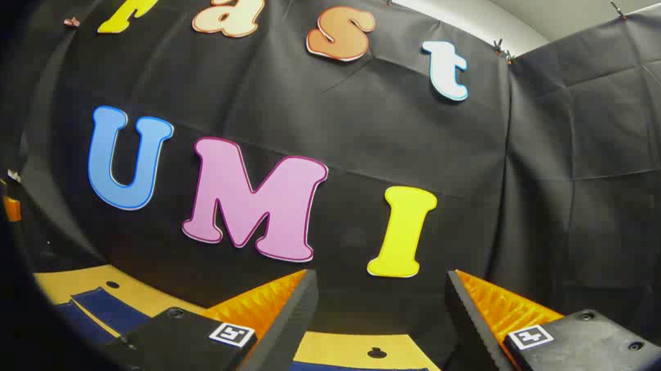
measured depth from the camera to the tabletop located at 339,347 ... 0.59 metres
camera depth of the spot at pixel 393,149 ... 0.66 metres
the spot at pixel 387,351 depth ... 0.59 metres
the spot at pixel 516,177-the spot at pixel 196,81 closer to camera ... The spot at pixel 196,81
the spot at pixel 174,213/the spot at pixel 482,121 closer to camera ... The spot at pixel 174,213
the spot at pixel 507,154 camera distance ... 0.74 metres
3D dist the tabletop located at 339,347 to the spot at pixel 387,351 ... 0.14 metres
